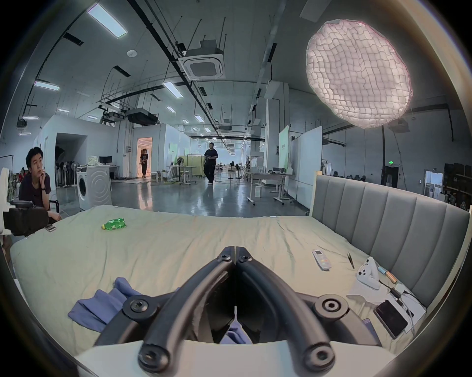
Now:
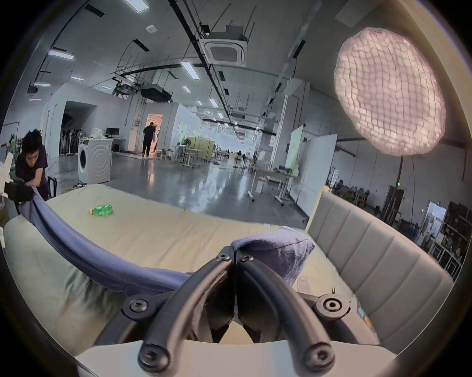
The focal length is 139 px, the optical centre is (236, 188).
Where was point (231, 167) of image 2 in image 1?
[226, 179]
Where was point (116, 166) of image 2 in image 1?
[114, 193]
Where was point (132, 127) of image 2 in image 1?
[124, 153]
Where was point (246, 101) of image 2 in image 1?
[230, 113]
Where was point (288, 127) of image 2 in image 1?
[274, 129]
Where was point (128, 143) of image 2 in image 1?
[122, 169]
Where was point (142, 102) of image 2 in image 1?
[131, 128]
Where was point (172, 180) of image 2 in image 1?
[172, 199]
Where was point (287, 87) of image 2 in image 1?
[267, 91]
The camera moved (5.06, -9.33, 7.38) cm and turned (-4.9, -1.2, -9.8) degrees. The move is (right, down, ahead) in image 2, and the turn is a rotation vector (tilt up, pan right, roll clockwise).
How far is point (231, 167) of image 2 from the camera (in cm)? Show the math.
Match in image 1: (226, 179)
Lens distortion: small
Without the rotation = (226, 179) rotated by (4.9, 1.2, 9.8) degrees = (232, 166)
Parallax in x = 232 - 231 = 1 px, too small to triangulate
Depth by eye ~ 664.2 cm
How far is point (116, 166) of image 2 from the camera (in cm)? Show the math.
Match in image 1: (114, 193)
Lens distortion: too large to triangulate
Depth by eye ~ 326.3 cm
